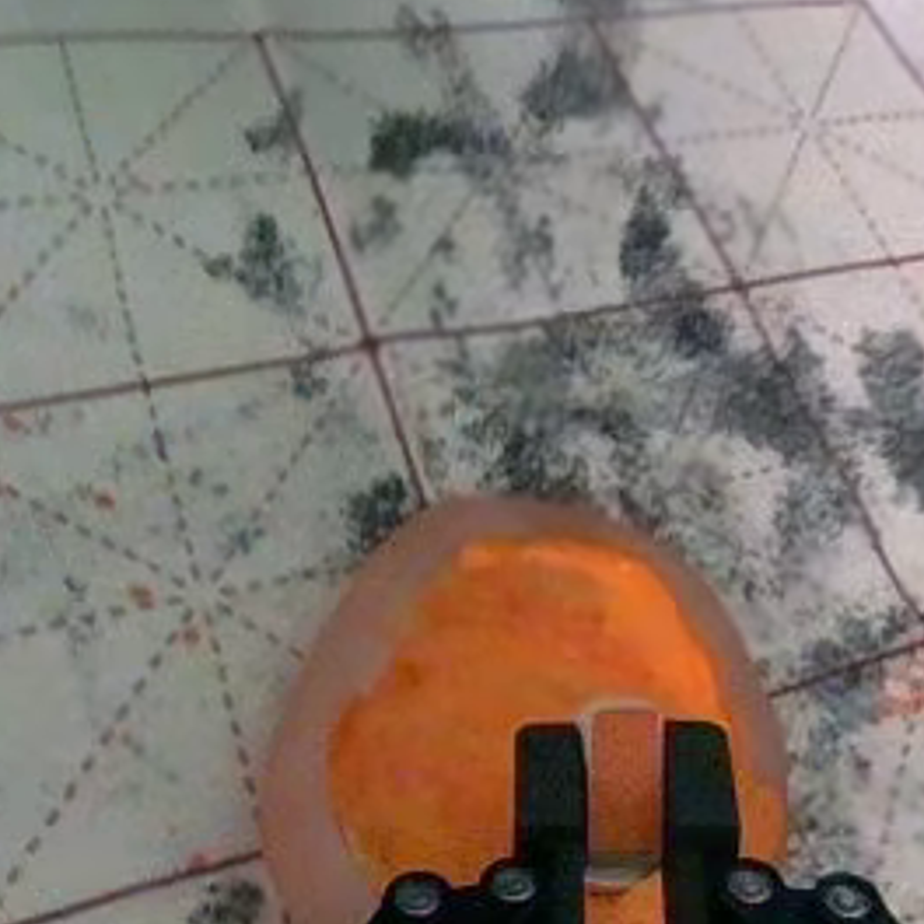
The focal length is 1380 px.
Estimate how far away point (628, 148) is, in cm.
37.1
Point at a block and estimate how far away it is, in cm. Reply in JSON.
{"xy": [624, 785], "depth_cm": 15.2}
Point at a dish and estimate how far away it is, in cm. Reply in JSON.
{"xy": [320, 708], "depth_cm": 24.1}
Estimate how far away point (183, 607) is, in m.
0.262
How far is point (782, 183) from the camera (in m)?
0.378
